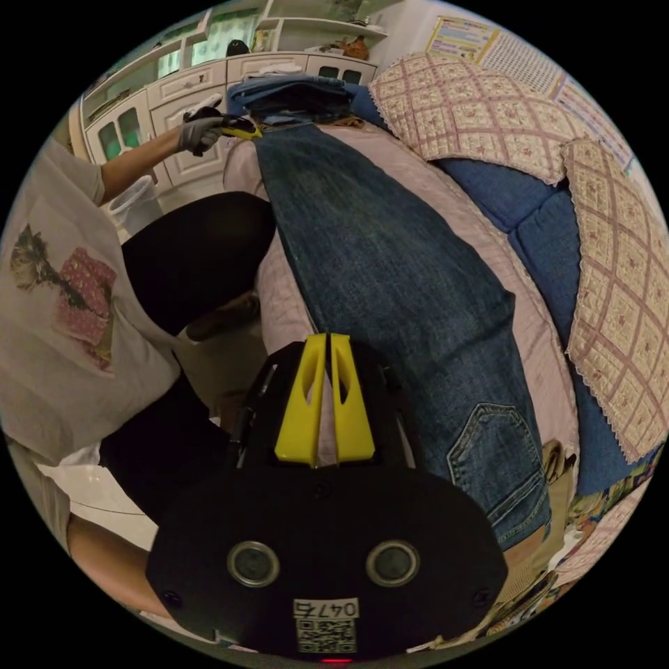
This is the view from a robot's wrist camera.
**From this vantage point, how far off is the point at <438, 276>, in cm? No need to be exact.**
Around 38 cm.

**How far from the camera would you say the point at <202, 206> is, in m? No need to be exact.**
Around 0.30 m.

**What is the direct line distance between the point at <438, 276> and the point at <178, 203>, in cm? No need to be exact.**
Around 233 cm.

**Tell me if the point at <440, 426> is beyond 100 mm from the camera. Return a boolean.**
True

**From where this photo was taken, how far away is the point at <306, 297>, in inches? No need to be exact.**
Around 13 in.

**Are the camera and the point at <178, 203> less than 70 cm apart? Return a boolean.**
False

